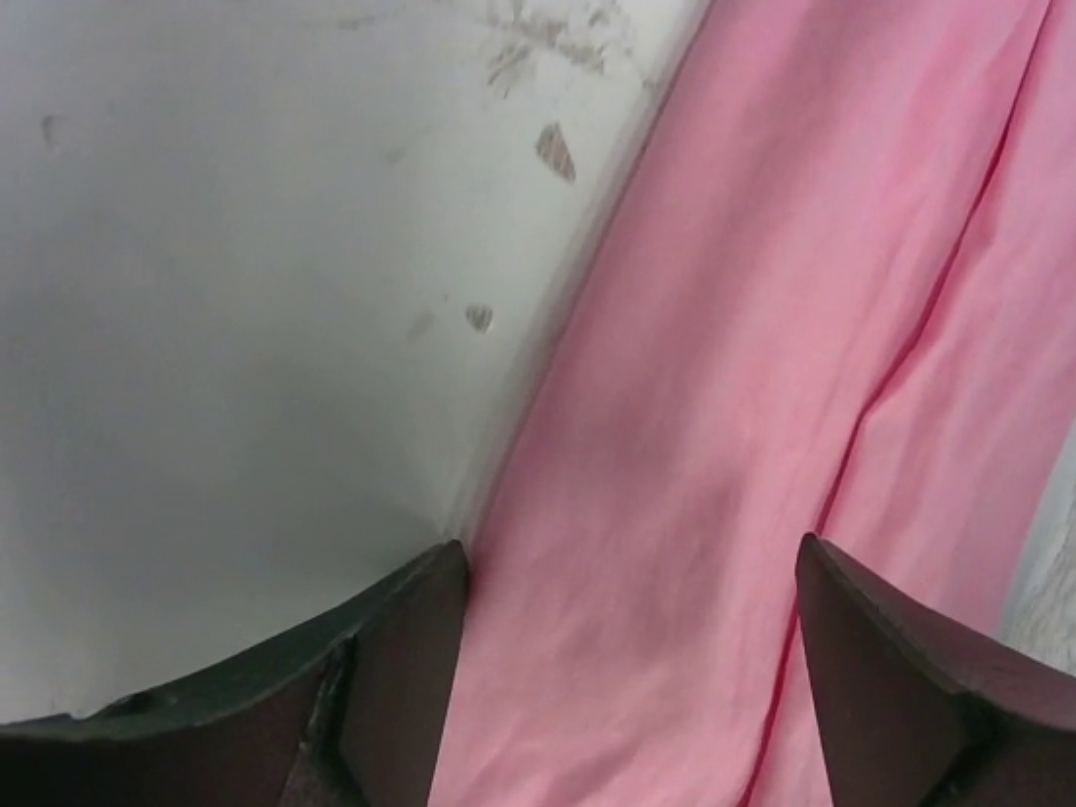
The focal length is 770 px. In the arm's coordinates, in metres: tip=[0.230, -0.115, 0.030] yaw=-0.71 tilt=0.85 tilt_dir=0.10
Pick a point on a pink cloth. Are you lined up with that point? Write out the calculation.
Pink cloth: pixel (873, 245)
Where the gripper would land, going straight down: (574, 529)
Error right in the picture ≈ 0.091 m
Error up in the picture ≈ 0.056 m
Picture right, in the arm's axes = (cos(yaw), sin(yaw)) = (cos(-0.71), sin(-0.71)) = (0.758, -0.652)
Picture up, in the arm's axes = (-sin(yaw), cos(yaw)) = (0.652, 0.758)
Move = error right × picture right + error up × picture up = 0.091 × (0.758, -0.652) + 0.056 × (0.652, 0.758) = (0.105, -0.017) m
Goal = tip + move = (0.230, -0.115) + (0.105, -0.017) = (0.335, -0.132) m
Distance to move = √(0.105² + (-0.017)²) = 0.106 m
Lined up (within 0.02 m)? 0.106 ≥ 0.02, so no
